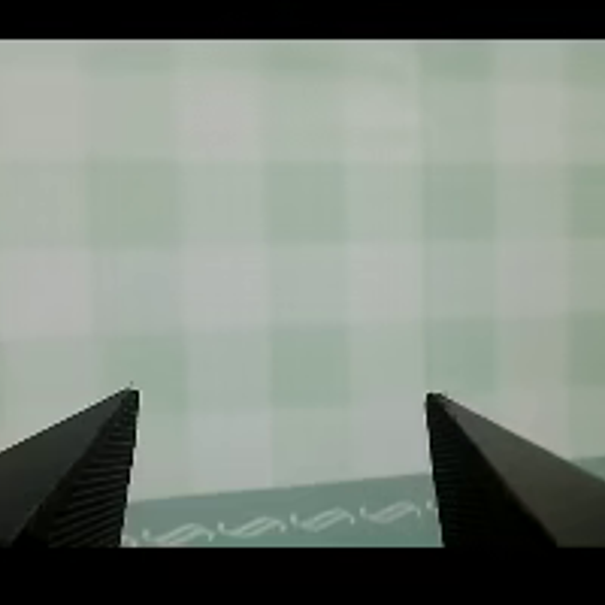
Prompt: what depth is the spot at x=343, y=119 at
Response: About 33.9 cm.

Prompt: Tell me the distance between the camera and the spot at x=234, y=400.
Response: About 33.3 cm.

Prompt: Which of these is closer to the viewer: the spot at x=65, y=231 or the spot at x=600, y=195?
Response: The spot at x=65, y=231.

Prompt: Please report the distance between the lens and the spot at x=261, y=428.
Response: About 33.7 cm.

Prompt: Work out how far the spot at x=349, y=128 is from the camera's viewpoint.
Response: About 34.0 cm.

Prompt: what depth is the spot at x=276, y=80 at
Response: About 33.0 cm.

